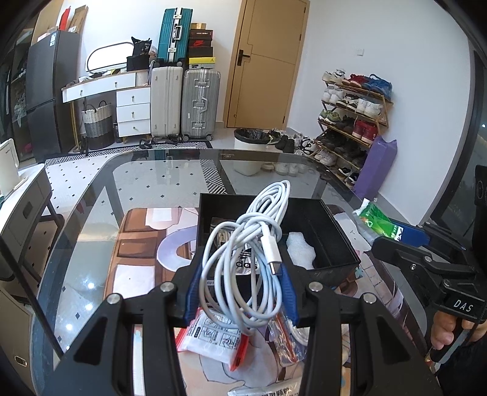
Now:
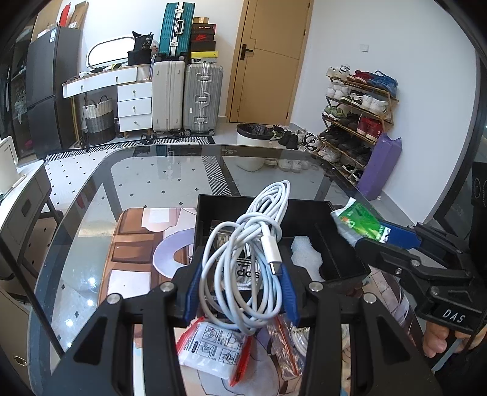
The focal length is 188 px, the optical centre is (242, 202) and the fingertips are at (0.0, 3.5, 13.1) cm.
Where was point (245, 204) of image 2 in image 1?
[245, 202]
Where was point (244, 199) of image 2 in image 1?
[245, 197]
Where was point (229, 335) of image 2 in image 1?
[230, 321]
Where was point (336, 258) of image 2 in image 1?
[328, 252]
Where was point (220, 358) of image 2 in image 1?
[221, 343]
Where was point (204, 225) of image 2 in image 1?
[204, 222]
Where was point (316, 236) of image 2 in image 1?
[310, 232]
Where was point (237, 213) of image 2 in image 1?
[238, 210]
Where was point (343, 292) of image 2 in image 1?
[336, 284]
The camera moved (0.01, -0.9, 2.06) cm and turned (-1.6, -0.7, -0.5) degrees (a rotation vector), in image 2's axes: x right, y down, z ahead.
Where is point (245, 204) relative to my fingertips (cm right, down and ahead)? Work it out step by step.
Match in image 1: (245, 202)
Lens distortion: small
Without the rotation = (245, 202) rotated by (1.6, 0.7, 0.5) degrees = (247, 197)
Parallax in y = 197 - 204 = -7 px, too small to triangulate
Depth by eye ~ 22.6 cm
Right of the camera = (x - centre x) * depth / focal length = (245 - 242) * 22.6 / 188 = 0.4 cm
Down from the camera = (y - centre y) * depth / focal length = (204 - 202) * 22.6 / 188 = 0.2 cm
Offset = (right, down, depth) - fingertips = (0.4, 0.2, 22.6) - (0.0, 3.5, 13.1) = (0.4, -3.3, 9.5) cm
If I closed now, would that point be between the fingertips? no
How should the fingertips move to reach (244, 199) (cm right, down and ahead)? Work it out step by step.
Match in image 1: (245, 197)
Lens distortion: small
Without the rotation = (245, 197) rotated by (1.6, 0.7, 0.5) degrees = (247, 192)
Parallax in y = 192 - 199 = -7 px, too small to triangulate
Depth by eye ~ 22.1 cm
Right of the camera = (x - centre x) * depth / focal length = (244 - 242) * 22.1 / 188 = 0.2 cm
Down from the camera = (y - centre y) * depth / focal length = (199 - 202) * 22.1 / 188 = -0.4 cm
Offset = (right, down, depth) - fingertips = (0.2, -0.4, 22.1) - (0.0, 3.5, 13.1) = (0.2, -3.9, 9.0) cm
If I closed now, would that point be between the fingertips? no
